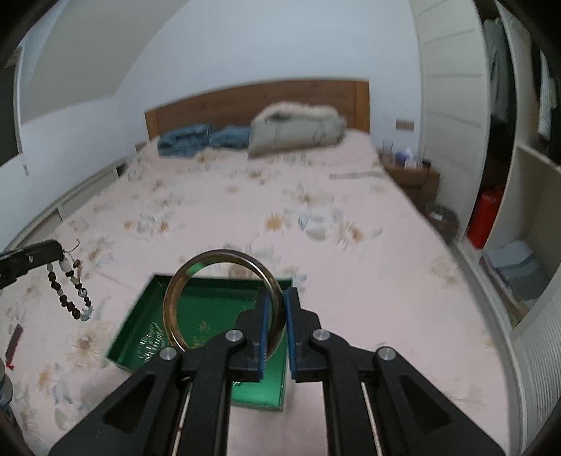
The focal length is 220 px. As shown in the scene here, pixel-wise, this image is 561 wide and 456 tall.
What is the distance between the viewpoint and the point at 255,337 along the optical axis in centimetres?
7.5

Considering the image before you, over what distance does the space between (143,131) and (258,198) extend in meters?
1.722

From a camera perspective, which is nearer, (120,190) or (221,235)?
(221,235)

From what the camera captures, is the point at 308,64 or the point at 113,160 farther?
the point at 113,160

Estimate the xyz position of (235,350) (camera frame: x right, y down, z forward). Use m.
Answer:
(-0.015, 0.041, 0.069)

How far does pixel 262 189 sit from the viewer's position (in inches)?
30.83

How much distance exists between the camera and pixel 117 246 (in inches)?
21.90

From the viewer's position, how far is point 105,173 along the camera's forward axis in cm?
152.3

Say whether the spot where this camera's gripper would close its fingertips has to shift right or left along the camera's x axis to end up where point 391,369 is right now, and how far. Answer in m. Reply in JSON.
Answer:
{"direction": "right", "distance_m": 0.036}

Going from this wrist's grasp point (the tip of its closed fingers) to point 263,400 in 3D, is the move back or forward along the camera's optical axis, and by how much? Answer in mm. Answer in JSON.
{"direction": "forward", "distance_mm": 95}

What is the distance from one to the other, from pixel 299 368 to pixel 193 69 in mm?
1935

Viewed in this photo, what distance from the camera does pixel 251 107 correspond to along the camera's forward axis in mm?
1375

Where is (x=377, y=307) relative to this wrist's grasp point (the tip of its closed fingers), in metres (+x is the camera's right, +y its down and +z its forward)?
(0.169, 0.086, 0.198)

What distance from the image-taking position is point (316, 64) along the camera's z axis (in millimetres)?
1152

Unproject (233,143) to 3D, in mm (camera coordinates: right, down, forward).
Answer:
(-279, -577, 1246)

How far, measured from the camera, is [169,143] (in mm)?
1238

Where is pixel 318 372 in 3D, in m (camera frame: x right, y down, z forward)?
(0.014, 0.047, 0.062)

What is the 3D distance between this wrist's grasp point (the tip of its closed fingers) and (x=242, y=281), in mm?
267

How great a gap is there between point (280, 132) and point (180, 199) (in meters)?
0.620

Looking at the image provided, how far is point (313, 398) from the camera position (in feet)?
0.722

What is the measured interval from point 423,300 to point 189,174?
3.796ft

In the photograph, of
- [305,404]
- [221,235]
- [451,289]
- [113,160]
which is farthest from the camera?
[113,160]

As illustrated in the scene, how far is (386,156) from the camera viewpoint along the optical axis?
134.7 centimetres

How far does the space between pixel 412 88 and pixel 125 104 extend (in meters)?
2.543

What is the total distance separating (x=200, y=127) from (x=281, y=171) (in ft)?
2.558

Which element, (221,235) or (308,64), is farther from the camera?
(308,64)

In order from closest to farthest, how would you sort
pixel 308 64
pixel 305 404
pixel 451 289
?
pixel 305 404, pixel 451 289, pixel 308 64
